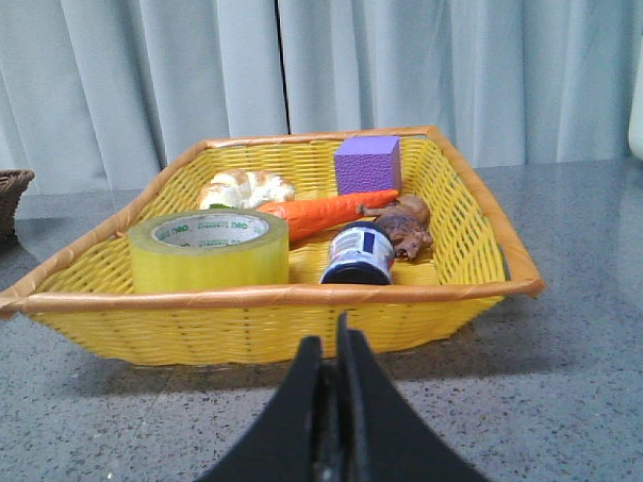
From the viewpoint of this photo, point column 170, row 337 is 30.2 cm away.
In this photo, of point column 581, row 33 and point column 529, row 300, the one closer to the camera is point column 529, row 300.
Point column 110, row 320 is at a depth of 29.0 cm.
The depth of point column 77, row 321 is 29.4 cm.
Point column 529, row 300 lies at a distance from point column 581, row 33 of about 47.3 cm.
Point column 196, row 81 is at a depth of 75.0 cm.
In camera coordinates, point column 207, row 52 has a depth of 73.9 cm.
